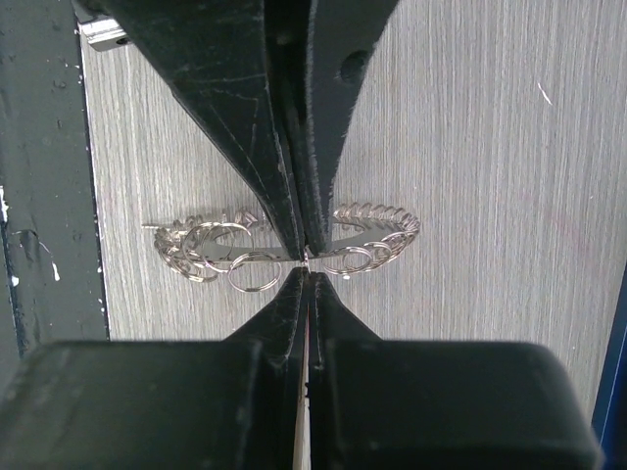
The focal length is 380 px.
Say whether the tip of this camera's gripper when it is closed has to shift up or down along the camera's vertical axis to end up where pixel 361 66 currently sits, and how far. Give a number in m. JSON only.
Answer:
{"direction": "up", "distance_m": 0.055}

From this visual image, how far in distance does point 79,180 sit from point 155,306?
0.352 feet

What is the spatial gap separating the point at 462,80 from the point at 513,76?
49 millimetres

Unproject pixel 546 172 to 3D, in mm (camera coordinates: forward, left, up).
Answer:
(351, -213, 57)

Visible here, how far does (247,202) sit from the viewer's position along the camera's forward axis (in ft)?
0.978

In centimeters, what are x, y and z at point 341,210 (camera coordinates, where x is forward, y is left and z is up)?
(31.2, -2.1, 2.0)

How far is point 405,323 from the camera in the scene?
0.344 m

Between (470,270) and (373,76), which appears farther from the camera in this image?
(470,270)

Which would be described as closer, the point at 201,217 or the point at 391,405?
the point at 391,405

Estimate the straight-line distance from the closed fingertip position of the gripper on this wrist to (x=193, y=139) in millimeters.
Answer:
182

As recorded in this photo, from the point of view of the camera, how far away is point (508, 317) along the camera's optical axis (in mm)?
367

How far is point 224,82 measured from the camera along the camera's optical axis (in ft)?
0.236

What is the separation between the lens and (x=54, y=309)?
28.1 centimetres

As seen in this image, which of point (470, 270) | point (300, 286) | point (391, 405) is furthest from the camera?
point (470, 270)

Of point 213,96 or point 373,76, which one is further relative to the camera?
point 373,76

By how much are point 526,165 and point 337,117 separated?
0.314m

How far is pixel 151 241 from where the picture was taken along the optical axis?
0.288 metres

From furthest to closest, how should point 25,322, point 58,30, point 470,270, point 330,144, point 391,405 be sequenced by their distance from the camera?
point 470,270, point 25,322, point 58,30, point 330,144, point 391,405

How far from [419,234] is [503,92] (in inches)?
5.60

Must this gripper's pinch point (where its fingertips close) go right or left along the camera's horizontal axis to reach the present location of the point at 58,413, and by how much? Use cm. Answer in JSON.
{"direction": "left", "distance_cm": 1.8}

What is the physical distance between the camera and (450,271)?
34.6cm

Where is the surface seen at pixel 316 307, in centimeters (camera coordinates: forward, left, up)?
(10.3, -0.1, -2.0)

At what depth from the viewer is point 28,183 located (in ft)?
0.867

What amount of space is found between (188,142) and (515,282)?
0.316m

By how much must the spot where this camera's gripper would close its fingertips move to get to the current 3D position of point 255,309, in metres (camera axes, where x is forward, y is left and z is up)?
(0.164, 0.046, -0.044)

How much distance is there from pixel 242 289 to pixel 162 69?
254 millimetres

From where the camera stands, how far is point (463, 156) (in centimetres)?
33.1
